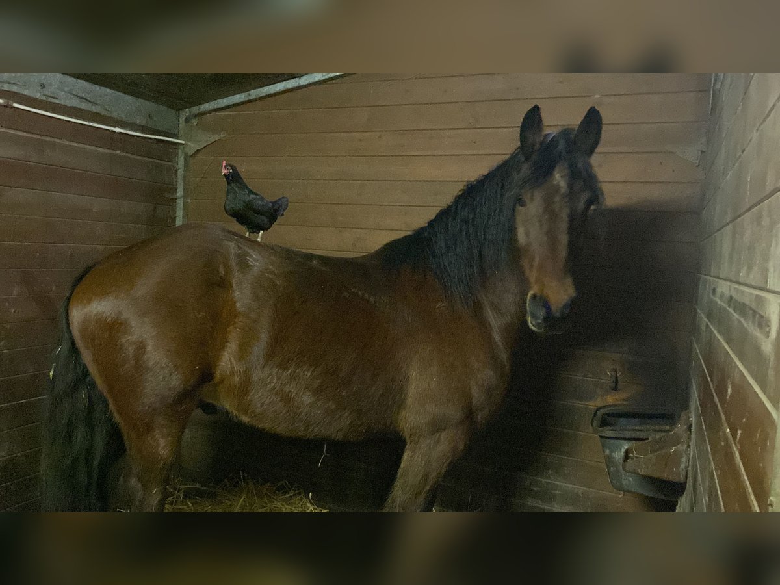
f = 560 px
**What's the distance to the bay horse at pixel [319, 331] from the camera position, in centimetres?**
187.0

